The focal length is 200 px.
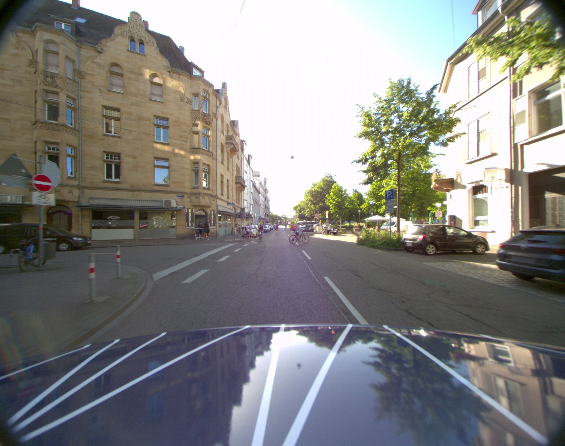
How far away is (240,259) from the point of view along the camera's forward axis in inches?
369

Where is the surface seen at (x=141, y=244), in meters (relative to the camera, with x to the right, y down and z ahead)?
(-11.68, 1.61, 16.29)

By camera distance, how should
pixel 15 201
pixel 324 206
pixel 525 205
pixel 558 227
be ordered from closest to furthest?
pixel 558 227 → pixel 525 205 → pixel 15 201 → pixel 324 206

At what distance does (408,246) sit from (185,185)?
18.8 metres

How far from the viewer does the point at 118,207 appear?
1614 cm

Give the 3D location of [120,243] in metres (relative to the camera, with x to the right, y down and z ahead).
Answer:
(-13.60, 1.55, 16.54)

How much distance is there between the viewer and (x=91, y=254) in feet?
38.6

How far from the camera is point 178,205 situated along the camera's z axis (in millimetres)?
18838

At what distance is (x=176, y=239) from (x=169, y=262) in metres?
10.8

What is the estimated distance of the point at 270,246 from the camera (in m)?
15.1

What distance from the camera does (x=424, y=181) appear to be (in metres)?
31.5

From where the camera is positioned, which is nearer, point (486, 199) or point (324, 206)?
point (486, 199)

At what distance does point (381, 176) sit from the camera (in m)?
13.7

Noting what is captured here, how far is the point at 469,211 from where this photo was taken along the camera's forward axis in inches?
518

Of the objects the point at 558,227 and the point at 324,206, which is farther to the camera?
the point at 324,206

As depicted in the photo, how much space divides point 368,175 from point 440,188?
605cm

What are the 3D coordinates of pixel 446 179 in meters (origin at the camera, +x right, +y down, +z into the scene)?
(13.74, -3.88, 16.77)

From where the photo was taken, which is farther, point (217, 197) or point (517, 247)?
point (217, 197)

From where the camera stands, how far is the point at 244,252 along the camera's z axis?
37.6 ft

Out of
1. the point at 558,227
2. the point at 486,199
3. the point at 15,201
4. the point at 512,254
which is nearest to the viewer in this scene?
the point at 512,254

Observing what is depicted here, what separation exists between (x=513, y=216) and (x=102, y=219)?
32.0 metres

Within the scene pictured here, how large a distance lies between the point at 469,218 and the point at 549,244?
1088cm

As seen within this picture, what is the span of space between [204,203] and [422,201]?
31061 mm
